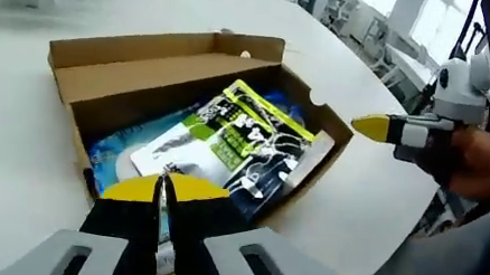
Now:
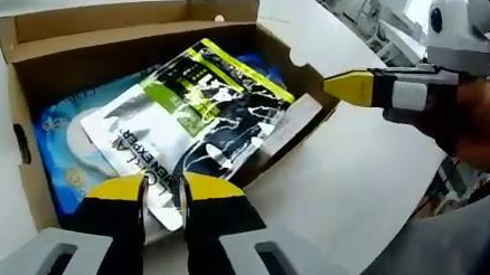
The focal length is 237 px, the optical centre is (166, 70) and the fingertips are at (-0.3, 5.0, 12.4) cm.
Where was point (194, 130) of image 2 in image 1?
[232, 165]
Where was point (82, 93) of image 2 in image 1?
[128, 129]
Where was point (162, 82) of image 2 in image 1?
[204, 122]
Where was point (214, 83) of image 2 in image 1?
[247, 123]
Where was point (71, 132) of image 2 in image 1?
[119, 165]
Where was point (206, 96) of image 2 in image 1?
[241, 135]
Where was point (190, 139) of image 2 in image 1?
[229, 173]
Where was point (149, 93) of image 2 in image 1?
[193, 132]
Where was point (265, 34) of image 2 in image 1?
[288, 74]
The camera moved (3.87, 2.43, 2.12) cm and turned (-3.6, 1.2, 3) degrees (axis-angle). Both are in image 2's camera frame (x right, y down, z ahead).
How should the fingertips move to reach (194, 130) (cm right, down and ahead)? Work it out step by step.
In image 1: (232, 165)
Lens distortion: too large to triangulate
Depth: about 18.7 cm
Right of the camera = (x - centre x) * depth / focal length = (194 - 166) * 18.7 / 237 = 2.2 cm
Down from the camera = (y - centre y) * depth / focal length = (130 - 70) * 18.7 / 237 = 4.7 cm
From the fingertips = (right, down, depth) - fingertips = (2.2, 4.7, 18.7) - (-0.3, 5.0, 12.4) = (2.5, -0.3, 6.3) cm
Is that point where the fingertips would close? no
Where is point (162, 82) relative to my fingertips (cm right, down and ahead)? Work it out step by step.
In image 1: (204, 122)
Lens distortion: small
With the camera's turn undone = (204, 122) rotated by (3.6, -1.2, -3) degrees = (201, 105)
Shift in x = 201 - 162 = 39 px
Pixels from centre = 201 - 166 = 35 px
Depth = (focal length * move right - pixels from centre * move ahead) / shift = (237 * 3.87 - 35 * 2.12) / 39 = (917.19 - 74.2) / 39 = 842.99 / 39 = 21.6 cm
Right of the camera = (x - centre x) * depth / focal length = (162 - 166) * 21.6 / 237 = -0.4 cm
Down from the camera = (y - centre y) * depth / focal length = (82 - 70) * 21.6 / 237 = 1.1 cm
From the fingertips = (right, down, depth) - fingertips = (-0.4, 1.1, 21.6) - (-0.3, 5.0, 12.4) = (-0.1, -3.9, 9.2) cm
Is that point where the fingertips would close? no
